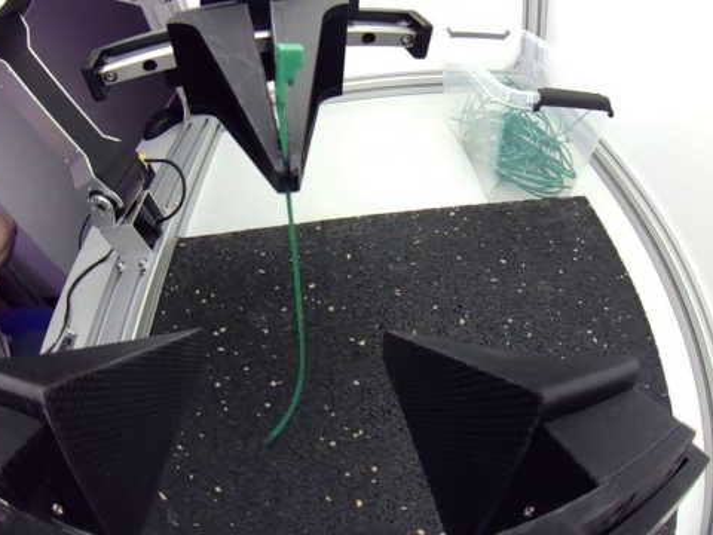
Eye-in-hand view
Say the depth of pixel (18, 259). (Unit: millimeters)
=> 940 millimeters
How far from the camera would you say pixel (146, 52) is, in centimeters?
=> 10.3 centimeters
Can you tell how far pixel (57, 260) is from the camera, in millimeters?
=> 1018 millimeters
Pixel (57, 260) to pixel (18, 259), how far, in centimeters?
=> 24.8 centimeters
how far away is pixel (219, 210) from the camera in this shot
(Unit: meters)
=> 0.463 meters
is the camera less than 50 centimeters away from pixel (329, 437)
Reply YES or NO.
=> YES
